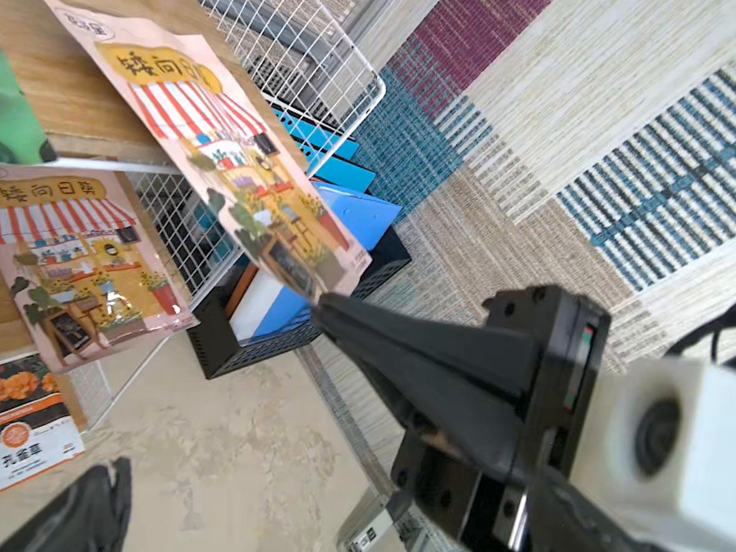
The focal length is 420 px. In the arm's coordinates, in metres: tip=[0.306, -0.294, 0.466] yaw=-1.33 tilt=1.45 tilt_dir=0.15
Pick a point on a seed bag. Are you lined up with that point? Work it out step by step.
Seed bag: pixel (226, 133)
Spot straight below the gripper: below the picture
Offset right in the picture: about -0.050 m
Offset up in the picture: about 0.165 m
Picture right, in the arm's axes = (cos(yaw), sin(yaw)) = (cos(-1.33), sin(-1.33)) = (0.238, -0.971)
Picture up, in the arm's axes = (-sin(yaw), cos(yaw)) = (0.971, 0.238)
Move = offset right * picture right + offset up * picture up = -0.050 * (0.238, -0.971) + 0.165 * (0.971, 0.238) = (0.148, 0.088) m
New position = tip + move = (0.306, -0.294) + (0.148, 0.088) = (0.454, -0.206) m
Length of the move = sqrt(0.148^2 + 0.088^2) = 0.172 m
Lined up (within 0.02 m)? 0.172 >= 0.02, so no
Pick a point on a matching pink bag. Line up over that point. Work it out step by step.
Matching pink bag: pixel (70, 262)
Spot straight below the gripper: below the picture
Offset right in the picture: about -0.089 m
Offset up in the picture: about 0.196 m
Picture right, in the arm's axes = (cos(yaw), sin(yaw)) = (cos(-1.33), sin(-1.33)) = (0.238, -0.971)
Picture up, in the arm's axes = (-sin(yaw), cos(yaw)) = (0.971, 0.238)
Move = offset right * picture right + offset up * picture up = -0.089 * (0.238, -0.971) + 0.196 * (0.971, 0.238) = (0.169, 0.133) m
New position = tip + move = (0.306, -0.294) + (0.169, 0.133) = (0.475, -0.161) m
Length of the move = sqrt(0.169^2 + 0.133^2) = 0.215 m
Lined up before moving (within 0.02 m)? 0.215 >= 0.02, so no
